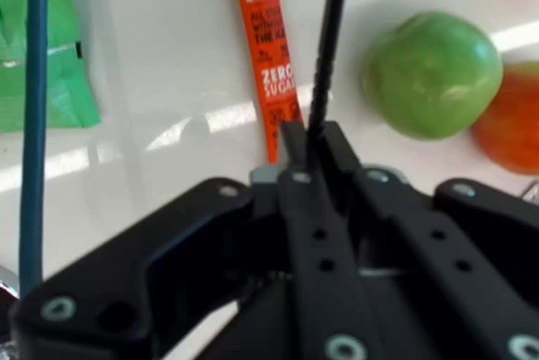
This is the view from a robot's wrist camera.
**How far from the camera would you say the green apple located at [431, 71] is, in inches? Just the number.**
10.7

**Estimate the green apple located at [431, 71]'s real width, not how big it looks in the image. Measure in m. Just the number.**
0.069

